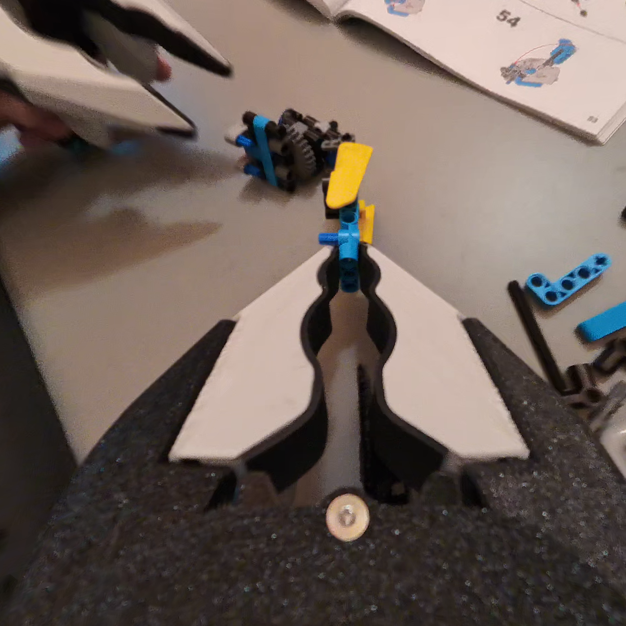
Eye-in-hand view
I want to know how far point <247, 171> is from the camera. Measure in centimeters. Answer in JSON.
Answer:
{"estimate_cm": 19.9}
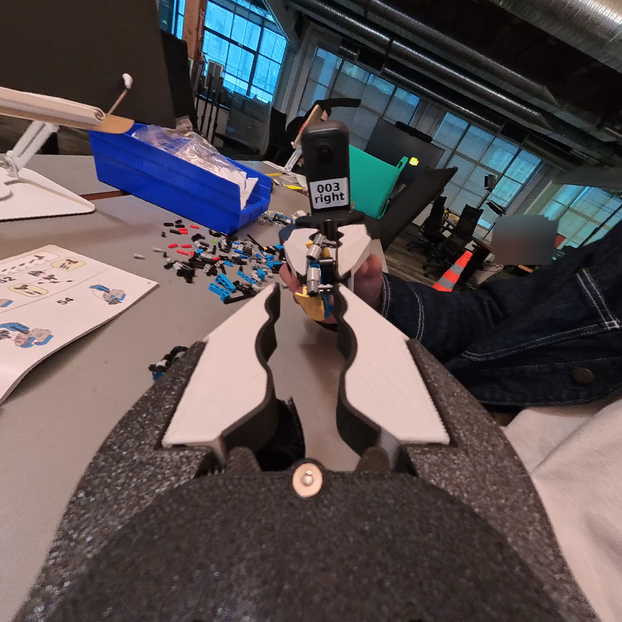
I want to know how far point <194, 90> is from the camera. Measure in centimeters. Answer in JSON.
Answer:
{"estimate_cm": 310.6}
